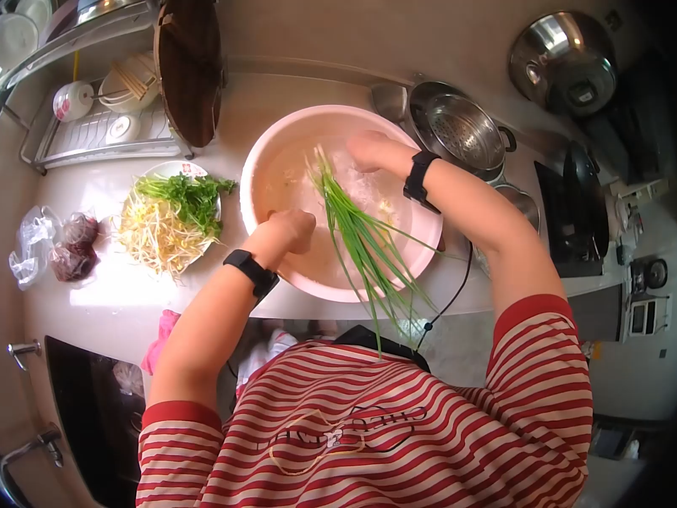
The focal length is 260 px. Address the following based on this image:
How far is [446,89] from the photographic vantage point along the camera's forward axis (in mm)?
588

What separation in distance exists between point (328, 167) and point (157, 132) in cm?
38.7

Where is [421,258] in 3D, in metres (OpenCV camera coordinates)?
(0.138, 0.008, 0.415)

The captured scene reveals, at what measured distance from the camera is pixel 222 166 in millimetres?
483

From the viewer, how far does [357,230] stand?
1.393 feet

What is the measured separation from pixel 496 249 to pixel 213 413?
336 millimetres

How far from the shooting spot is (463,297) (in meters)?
0.549

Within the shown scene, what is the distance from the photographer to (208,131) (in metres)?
0.412

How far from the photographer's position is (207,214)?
1.282 feet

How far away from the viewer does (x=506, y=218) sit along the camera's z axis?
0.235 meters

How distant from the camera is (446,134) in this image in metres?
0.634

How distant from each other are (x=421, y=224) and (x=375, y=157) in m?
0.166

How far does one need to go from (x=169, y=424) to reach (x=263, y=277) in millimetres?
200

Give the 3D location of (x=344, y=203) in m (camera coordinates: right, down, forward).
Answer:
(0.010, -0.087, 0.447)

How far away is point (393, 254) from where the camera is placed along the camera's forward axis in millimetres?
404

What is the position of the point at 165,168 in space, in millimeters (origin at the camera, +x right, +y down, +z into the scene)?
(-339, -168, 412)

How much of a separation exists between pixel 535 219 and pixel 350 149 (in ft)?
1.816
